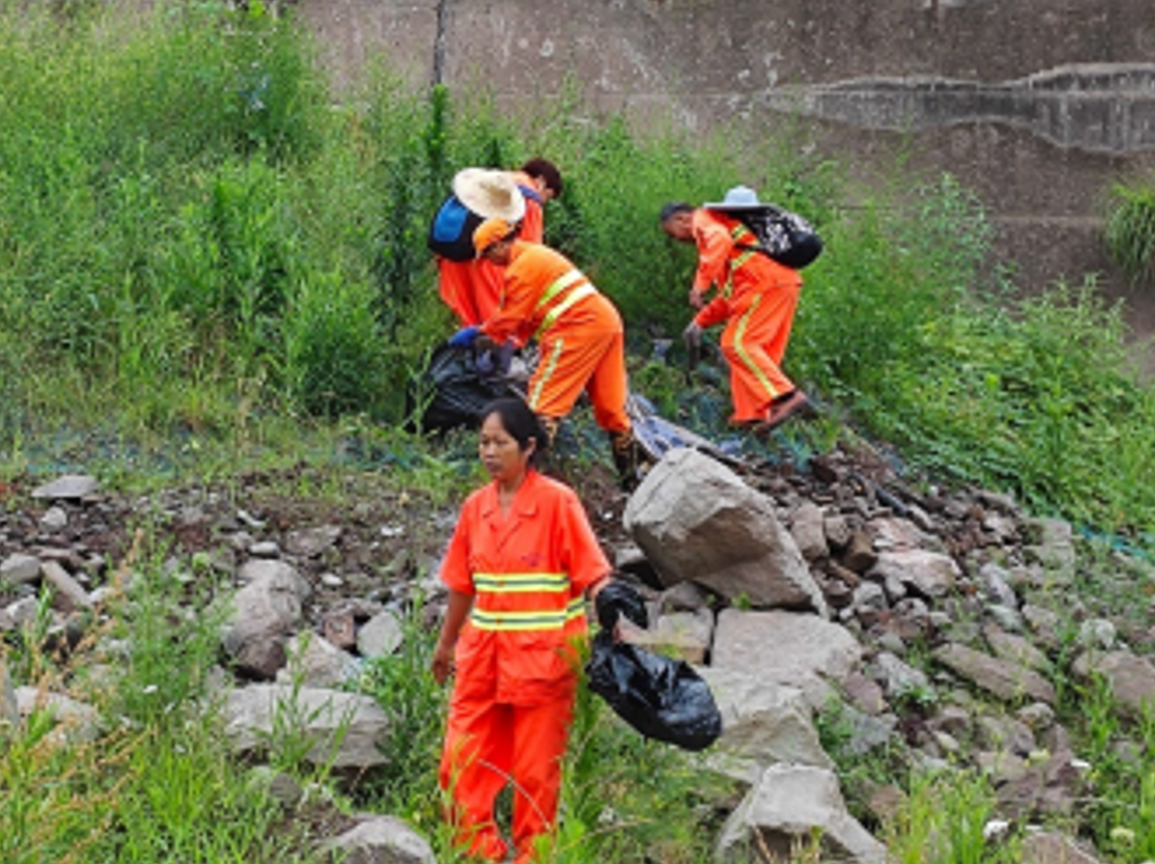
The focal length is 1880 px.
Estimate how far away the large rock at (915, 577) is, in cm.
763.7
